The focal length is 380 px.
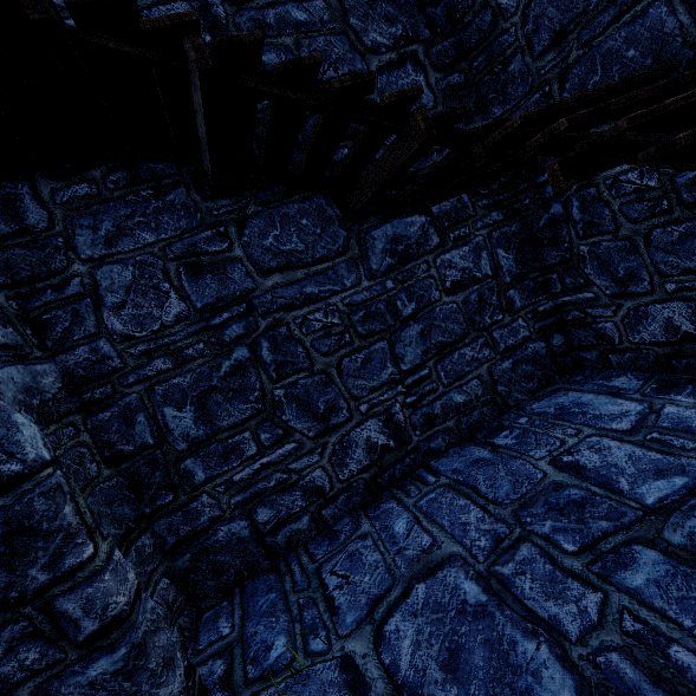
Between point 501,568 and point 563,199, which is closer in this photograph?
point 501,568

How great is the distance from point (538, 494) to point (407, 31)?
5.71 meters

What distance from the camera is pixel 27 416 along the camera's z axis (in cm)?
306

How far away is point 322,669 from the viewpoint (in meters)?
2.91

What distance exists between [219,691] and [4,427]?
2.63 meters

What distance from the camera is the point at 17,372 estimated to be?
3.21 meters

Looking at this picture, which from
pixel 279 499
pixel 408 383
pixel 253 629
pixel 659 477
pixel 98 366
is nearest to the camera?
pixel 659 477

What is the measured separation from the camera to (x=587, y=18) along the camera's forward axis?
360cm

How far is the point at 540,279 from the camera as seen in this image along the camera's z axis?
5.36 meters

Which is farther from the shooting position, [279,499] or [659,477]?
[279,499]

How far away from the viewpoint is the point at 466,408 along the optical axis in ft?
16.9

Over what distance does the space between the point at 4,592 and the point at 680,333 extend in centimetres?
630

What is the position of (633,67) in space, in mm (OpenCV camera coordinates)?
(2715, -2657, 3456)

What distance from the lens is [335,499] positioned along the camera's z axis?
4.63 meters

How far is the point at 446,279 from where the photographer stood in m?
5.01

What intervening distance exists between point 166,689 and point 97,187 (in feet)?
14.2

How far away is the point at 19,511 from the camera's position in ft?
7.81

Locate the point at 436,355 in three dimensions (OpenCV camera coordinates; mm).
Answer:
(1184, 91, 4991)

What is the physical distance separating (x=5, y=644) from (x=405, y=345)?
4.17 metres

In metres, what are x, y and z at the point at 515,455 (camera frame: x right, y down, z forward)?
(1.94, 1.24, 4.32)

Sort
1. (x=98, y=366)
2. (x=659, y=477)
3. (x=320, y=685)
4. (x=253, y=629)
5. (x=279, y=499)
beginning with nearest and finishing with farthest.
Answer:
(x=320, y=685)
(x=659, y=477)
(x=253, y=629)
(x=98, y=366)
(x=279, y=499)

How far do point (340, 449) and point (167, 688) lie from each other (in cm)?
252

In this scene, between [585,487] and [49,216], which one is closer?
[585,487]
